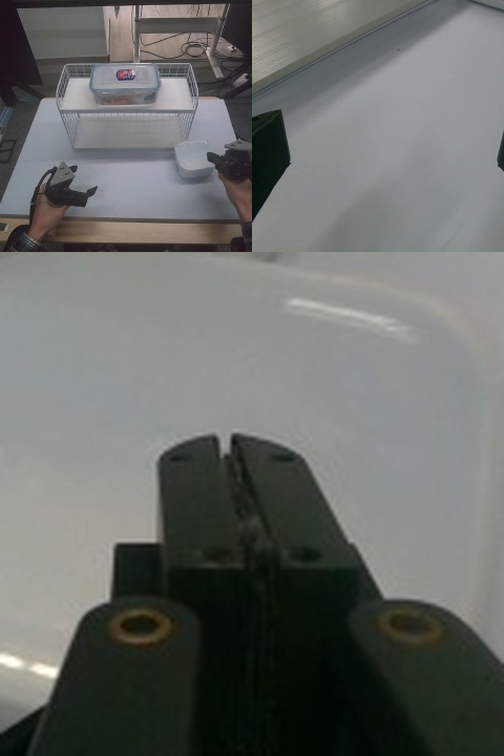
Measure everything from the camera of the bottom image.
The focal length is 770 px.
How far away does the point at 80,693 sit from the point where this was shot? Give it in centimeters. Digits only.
6.5
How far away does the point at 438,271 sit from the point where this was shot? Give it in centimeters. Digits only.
27.1
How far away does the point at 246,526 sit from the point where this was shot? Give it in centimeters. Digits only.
9.5
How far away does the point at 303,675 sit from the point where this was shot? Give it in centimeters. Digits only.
8.3
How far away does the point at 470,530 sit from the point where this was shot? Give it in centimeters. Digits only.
21.4
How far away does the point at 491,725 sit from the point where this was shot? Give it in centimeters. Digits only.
6.4
